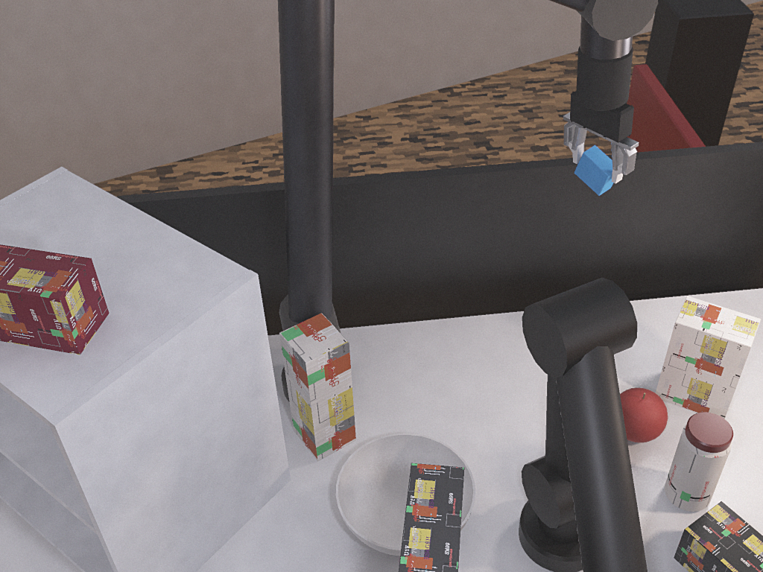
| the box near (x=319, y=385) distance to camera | 1.14 m |
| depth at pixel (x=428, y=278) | 1.47 m |
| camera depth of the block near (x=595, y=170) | 1.17 m |
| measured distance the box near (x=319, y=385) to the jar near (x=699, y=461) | 0.49 m |
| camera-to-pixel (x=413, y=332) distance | 1.43 m |
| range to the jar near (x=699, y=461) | 1.09 m |
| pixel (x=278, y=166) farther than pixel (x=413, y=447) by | 2.18 m |
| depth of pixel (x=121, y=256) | 0.99 m |
